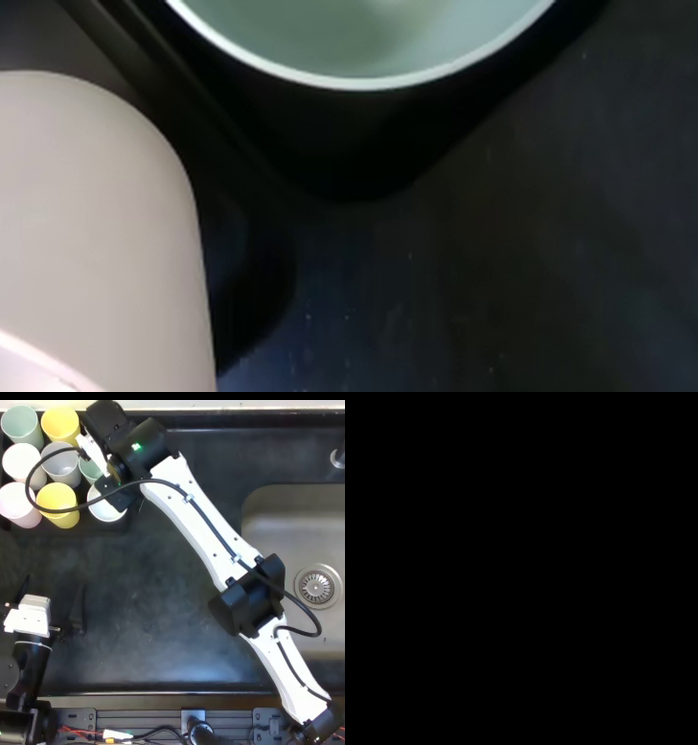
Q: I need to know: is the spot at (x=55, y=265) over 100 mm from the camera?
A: no
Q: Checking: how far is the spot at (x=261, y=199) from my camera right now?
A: 194 mm
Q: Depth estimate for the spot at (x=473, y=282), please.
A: 205 mm
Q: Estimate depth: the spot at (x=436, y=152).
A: 200 mm
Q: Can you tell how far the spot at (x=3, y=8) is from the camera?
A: 183 mm
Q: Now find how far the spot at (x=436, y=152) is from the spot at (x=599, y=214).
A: 43 mm
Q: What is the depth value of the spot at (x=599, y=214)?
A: 208 mm
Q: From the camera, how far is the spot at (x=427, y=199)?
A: 201 mm
